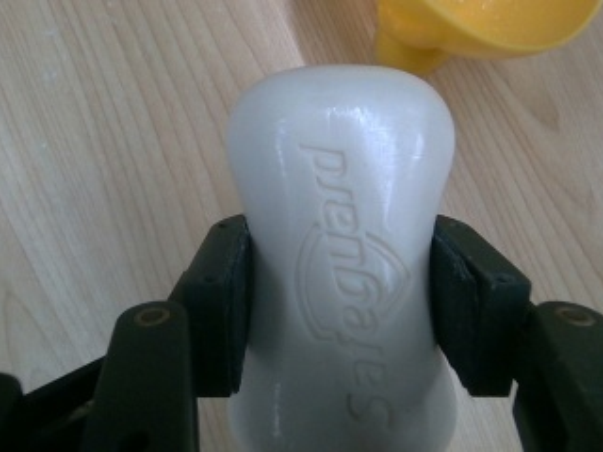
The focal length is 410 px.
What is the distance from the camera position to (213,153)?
0.158m

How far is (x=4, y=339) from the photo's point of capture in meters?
0.154

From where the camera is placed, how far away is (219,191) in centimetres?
15.8

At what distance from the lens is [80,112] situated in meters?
0.158

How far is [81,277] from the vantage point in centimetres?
15.6

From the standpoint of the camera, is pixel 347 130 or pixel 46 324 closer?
pixel 347 130

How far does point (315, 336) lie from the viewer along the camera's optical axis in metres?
0.076

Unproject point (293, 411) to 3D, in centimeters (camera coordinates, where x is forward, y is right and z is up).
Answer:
(7.8, -0.2, -3.5)

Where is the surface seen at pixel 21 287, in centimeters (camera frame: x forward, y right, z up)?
(15.5, -10.6, -2.3)

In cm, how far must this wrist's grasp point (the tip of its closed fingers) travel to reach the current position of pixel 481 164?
8.3

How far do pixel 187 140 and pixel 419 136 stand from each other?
10.5 cm

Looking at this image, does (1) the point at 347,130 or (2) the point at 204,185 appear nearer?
(1) the point at 347,130

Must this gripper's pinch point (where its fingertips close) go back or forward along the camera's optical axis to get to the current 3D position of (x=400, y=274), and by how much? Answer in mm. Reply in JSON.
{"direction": "back", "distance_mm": 36}

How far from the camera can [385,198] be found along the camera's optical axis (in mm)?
75

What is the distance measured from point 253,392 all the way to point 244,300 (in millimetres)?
19

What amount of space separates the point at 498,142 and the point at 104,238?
15.7 centimetres

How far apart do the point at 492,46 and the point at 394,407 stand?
0.091 meters

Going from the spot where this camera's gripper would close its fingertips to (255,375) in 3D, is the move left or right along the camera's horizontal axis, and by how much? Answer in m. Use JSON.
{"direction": "left", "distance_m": 0.019}

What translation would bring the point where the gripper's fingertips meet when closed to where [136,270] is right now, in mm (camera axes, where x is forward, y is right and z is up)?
(44, -72, -10)

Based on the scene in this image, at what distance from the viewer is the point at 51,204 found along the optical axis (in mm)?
156

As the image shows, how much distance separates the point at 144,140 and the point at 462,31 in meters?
0.116

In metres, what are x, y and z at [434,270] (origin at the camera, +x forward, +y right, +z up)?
(0.086, 0.028, -0.009)

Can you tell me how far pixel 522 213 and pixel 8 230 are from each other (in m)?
0.199

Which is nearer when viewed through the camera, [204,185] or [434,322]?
[434,322]

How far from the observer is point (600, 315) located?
0.223ft
